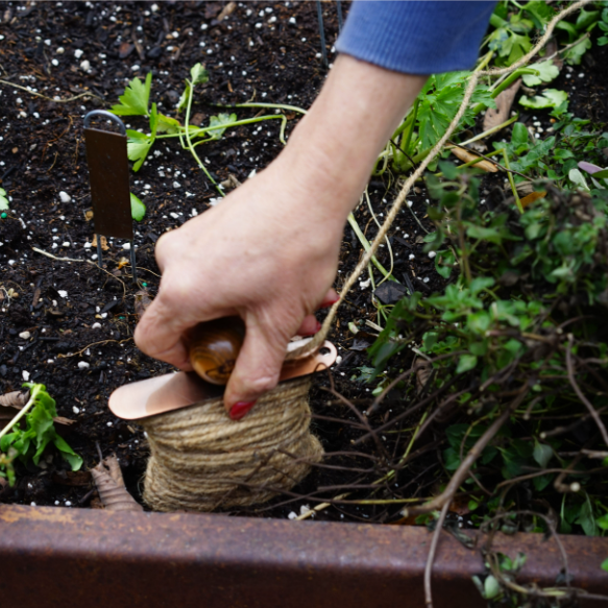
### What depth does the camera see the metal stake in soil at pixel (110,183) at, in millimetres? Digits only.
613

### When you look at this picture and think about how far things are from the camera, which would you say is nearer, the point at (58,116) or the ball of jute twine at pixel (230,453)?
ball of jute twine at pixel (230,453)

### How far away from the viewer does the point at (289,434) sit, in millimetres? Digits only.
547

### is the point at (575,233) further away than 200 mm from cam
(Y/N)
Y

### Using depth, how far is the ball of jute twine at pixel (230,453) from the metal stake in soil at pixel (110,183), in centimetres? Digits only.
20.5

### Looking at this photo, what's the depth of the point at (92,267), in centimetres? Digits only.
68.8

